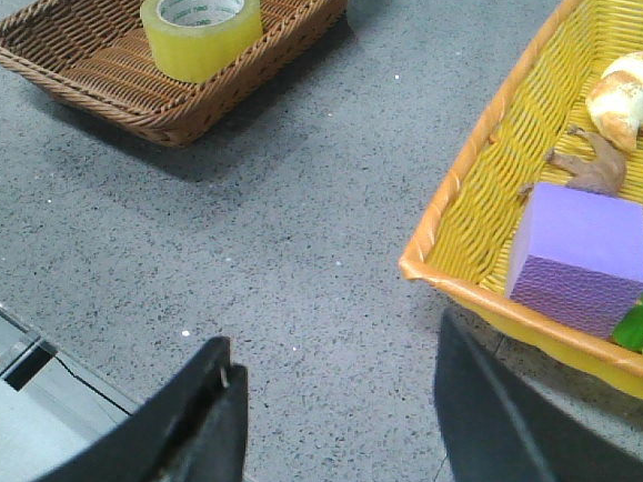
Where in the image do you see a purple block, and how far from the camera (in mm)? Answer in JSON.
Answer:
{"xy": [580, 258], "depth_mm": 289}

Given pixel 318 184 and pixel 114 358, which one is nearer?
pixel 114 358

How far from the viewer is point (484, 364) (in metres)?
0.09

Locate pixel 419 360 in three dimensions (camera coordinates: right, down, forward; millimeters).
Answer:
(60, 74, 340)

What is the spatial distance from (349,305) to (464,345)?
0.27m

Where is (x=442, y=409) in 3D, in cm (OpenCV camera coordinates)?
(2.4, 3.4, 11.1)

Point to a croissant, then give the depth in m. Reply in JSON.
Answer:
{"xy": [640, 93], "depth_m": 0.409}

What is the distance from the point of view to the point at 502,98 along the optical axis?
0.40 m

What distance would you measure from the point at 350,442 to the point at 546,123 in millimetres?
289

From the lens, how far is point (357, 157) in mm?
461

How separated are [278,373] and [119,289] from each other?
0.13m

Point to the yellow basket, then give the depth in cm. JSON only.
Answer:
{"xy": [463, 191], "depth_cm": 34.2}

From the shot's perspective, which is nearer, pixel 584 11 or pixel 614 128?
pixel 614 128

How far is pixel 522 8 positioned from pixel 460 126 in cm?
22.0

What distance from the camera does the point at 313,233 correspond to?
1.347 feet

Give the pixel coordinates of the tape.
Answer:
(202, 27)

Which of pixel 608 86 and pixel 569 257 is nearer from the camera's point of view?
pixel 569 257

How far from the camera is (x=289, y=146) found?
0.47 metres

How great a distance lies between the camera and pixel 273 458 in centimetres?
30.9

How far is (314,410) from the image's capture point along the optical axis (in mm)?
325

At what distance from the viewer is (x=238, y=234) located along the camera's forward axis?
1.359 ft
